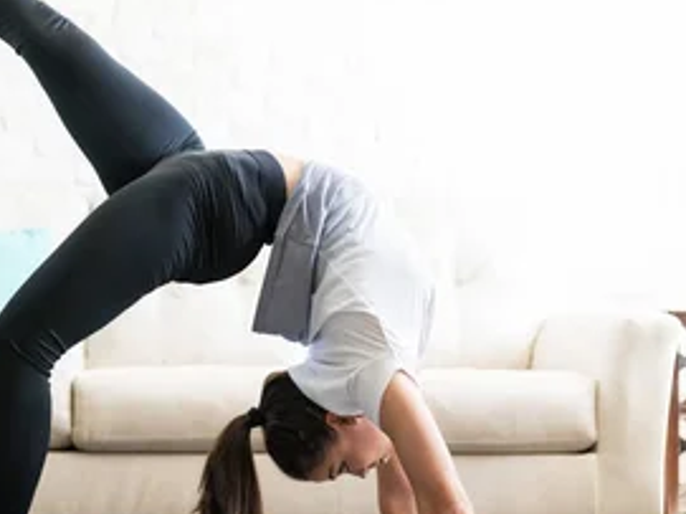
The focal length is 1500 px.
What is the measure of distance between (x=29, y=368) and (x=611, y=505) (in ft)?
5.57

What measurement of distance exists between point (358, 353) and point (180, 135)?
0.56 m

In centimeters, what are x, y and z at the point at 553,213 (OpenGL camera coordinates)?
(66, 14, -472)

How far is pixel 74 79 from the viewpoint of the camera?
8.52 ft

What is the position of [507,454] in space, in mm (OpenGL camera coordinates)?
(388, -466, -3571)

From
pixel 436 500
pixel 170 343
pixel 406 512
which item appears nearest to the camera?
pixel 436 500

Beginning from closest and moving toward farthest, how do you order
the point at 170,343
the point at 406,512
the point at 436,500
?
the point at 436,500 < the point at 406,512 < the point at 170,343

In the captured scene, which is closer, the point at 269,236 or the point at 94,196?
the point at 269,236

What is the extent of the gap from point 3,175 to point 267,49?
899mm

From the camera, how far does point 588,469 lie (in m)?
3.58

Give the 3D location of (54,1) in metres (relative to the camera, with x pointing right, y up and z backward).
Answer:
(-0.88, 0.78, -4.53)

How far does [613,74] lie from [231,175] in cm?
253

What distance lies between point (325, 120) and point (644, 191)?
3.40ft

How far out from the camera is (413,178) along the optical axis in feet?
15.2

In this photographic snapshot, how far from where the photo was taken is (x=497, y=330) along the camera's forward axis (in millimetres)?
4248

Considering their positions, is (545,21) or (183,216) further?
(545,21)

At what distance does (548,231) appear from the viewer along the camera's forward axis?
15.4 ft

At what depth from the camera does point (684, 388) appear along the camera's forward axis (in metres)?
4.59

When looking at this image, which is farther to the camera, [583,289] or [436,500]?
[583,289]

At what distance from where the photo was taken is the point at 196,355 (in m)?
4.14

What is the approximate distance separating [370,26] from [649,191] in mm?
1023

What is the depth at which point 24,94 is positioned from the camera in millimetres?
4525

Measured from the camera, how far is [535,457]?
11.7 feet
